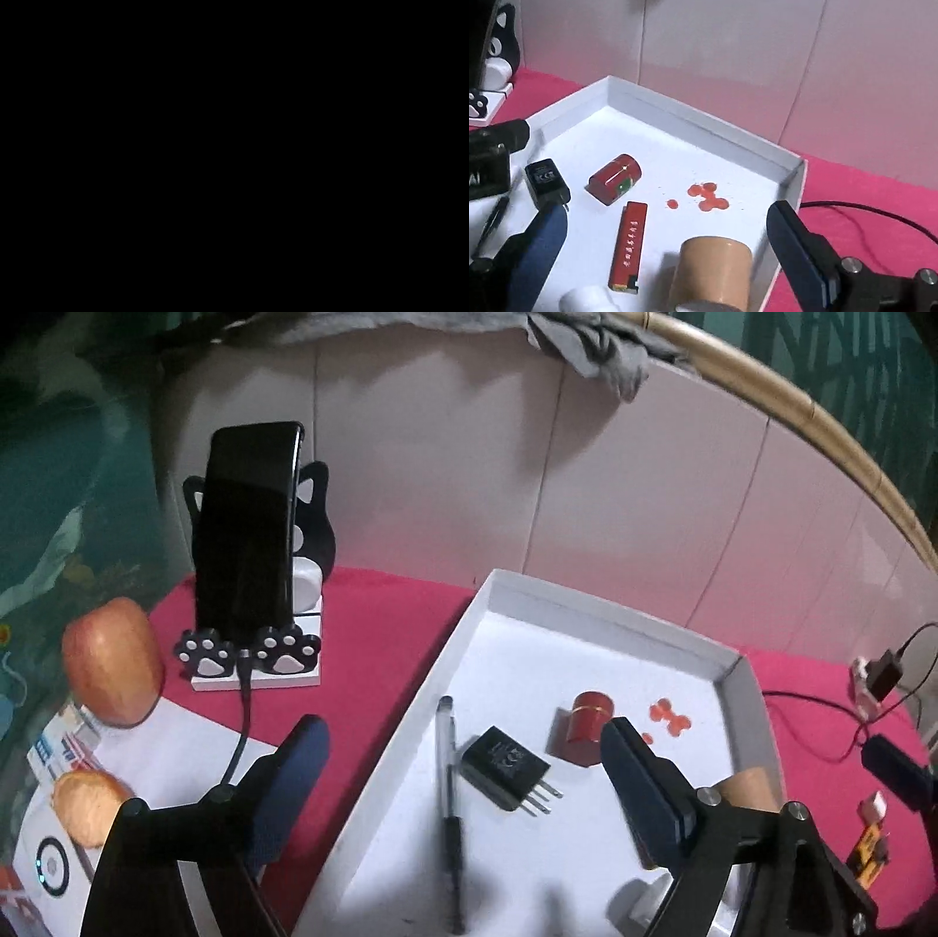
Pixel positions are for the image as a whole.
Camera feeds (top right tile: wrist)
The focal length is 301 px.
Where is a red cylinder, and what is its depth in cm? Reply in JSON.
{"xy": [616, 179], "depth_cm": 24.6}
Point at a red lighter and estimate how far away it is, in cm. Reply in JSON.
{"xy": [628, 246], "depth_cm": 20.8}
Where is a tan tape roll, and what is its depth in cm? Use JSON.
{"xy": [713, 273], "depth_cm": 16.2}
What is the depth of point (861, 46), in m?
0.271
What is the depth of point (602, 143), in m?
0.321
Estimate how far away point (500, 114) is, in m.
0.335
